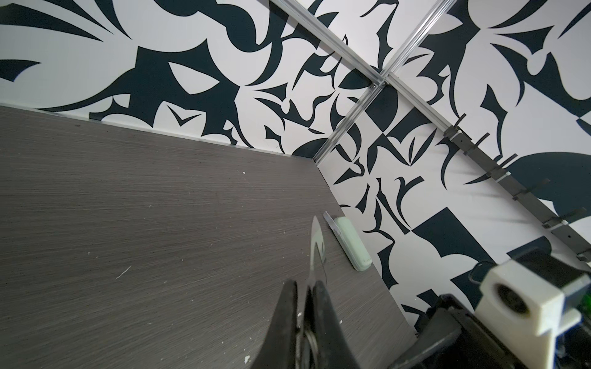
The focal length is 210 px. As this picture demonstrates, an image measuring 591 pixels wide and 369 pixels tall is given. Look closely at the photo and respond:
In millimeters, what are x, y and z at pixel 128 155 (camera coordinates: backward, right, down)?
(-458, -390, -44)

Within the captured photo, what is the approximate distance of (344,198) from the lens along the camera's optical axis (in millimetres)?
924

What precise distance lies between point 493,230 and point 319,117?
64.4 centimetres

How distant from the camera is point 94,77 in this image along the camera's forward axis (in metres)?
0.434

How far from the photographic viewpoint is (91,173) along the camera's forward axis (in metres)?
0.391

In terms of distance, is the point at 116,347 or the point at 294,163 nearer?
the point at 116,347

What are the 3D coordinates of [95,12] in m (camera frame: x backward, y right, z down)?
(-0.372, -0.377, -0.276)

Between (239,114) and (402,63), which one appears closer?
(239,114)

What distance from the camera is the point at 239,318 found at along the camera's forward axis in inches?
15.06

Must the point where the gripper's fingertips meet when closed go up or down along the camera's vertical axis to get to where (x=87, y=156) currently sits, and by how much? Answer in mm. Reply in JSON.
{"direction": "up", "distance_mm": 87}

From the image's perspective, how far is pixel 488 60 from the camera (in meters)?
0.601

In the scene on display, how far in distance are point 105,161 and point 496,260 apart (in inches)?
38.26

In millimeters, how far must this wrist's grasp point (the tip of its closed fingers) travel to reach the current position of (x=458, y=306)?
195

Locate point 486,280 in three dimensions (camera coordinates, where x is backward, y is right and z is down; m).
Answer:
(-0.162, 0.144, 0.077)

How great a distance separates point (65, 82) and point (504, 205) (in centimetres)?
106.6

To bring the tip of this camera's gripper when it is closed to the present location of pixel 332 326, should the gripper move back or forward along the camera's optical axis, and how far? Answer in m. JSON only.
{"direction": "back", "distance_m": 0.028}

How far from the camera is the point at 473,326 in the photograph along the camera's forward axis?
17.6 cm

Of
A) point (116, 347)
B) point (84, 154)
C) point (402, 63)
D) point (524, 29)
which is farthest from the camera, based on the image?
point (402, 63)

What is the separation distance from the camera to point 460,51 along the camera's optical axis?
0.652 metres

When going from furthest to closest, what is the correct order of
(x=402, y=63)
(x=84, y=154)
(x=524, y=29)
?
(x=402, y=63) > (x=524, y=29) > (x=84, y=154)

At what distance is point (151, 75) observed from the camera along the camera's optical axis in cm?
47.6

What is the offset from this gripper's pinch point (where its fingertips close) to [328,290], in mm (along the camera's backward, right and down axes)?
(-448, 68, 229)

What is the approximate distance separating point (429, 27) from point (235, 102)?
2.303 ft

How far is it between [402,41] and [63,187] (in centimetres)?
97.8

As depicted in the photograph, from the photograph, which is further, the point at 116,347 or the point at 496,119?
the point at 496,119

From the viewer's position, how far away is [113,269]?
32.4 cm

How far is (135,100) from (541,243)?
41.05 inches
